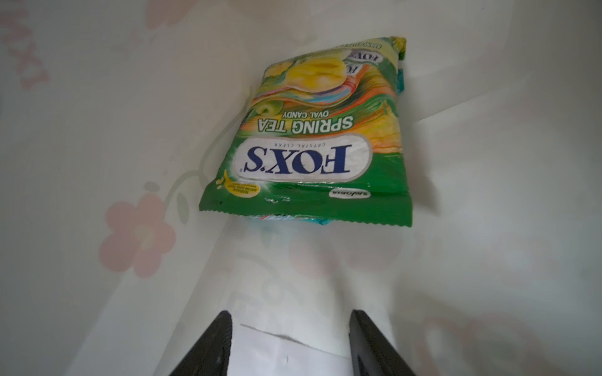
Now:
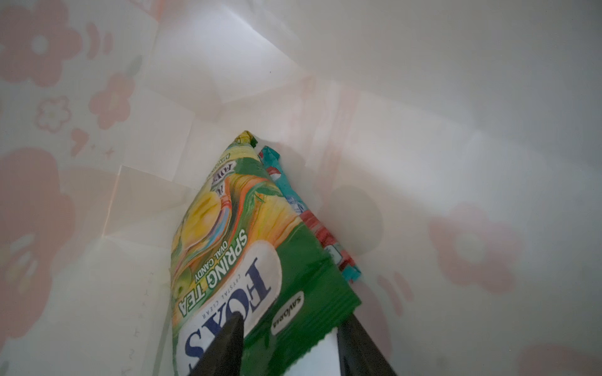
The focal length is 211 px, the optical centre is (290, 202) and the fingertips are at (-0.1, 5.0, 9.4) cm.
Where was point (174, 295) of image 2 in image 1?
[257, 110]
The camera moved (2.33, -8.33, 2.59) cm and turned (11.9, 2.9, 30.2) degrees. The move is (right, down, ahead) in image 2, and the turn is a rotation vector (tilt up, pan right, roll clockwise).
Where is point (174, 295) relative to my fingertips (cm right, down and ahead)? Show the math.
Match in image 1: (257, 110)
Lens distortion: small, but non-square pixels can throw off triangulation
Depth ~ 15.9 cm
Right of the camera ~ -8.7 cm
Down from the camera ~ 6.5 cm
Offset = (right, down, depth) - fingertips = (-8.7, 6.5, 15.9) - (-0.1, 5.0, 9.4) = (-8.6, 1.5, 6.5) cm
Between the fingers? no
